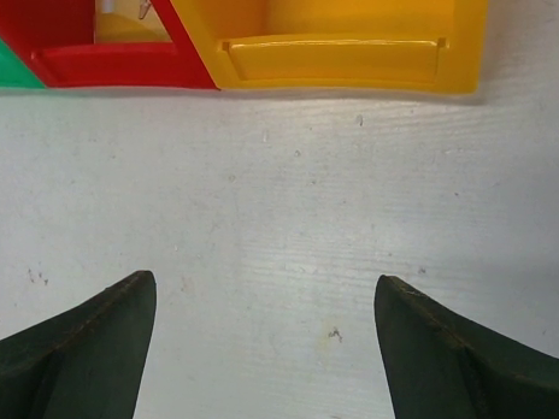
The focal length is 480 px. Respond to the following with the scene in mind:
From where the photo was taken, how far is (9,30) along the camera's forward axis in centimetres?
25.1

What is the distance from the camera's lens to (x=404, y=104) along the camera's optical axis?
231 millimetres

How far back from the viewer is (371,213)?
0.245 m

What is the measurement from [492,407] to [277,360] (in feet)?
0.721

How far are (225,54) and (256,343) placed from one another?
167 mm

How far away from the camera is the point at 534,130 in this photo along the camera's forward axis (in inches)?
8.24

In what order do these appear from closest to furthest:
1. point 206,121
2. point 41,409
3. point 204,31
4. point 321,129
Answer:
point 41,409 → point 204,31 → point 321,129 → point 206,121

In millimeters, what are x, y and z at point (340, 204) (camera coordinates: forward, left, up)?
(251, -32, 3)

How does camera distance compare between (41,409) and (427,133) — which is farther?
(427,133)

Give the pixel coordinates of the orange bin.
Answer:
[348,7]

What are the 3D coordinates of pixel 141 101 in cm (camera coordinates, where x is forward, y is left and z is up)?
(29.7, 8.6, 6.7)

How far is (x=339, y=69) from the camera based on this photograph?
0.204m

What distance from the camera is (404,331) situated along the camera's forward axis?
0.116m

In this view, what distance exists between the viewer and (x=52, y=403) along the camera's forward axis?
7.7 cm

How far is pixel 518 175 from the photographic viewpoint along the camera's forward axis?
0.214 m

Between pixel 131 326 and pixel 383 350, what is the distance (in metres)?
0.071

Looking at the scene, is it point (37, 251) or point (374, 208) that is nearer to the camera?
point (374, 208)

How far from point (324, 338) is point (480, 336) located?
0.180 m
